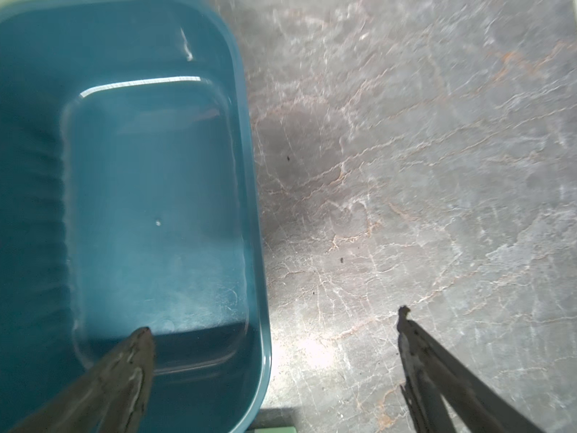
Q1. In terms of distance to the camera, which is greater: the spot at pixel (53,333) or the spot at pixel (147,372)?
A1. spot at pixel (53,333)

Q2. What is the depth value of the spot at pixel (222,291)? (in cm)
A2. 19.3

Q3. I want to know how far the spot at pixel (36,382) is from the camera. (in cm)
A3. 14.9

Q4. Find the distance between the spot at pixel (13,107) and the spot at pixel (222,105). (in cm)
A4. 14.1

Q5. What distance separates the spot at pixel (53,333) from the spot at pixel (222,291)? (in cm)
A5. 12.1

